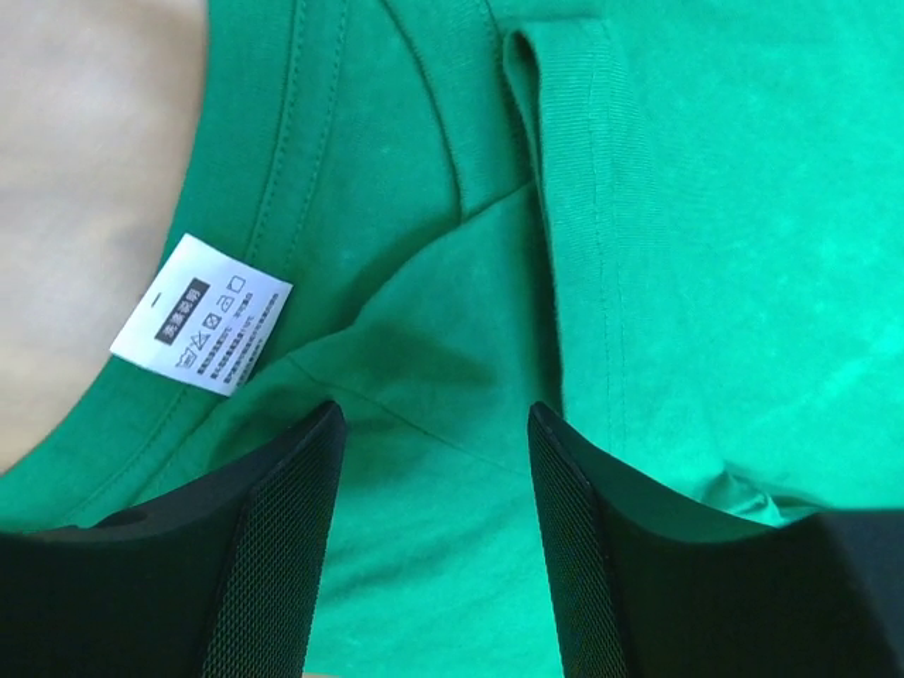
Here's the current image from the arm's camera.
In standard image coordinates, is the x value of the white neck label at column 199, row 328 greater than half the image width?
no
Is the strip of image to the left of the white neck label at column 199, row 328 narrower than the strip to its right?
yes
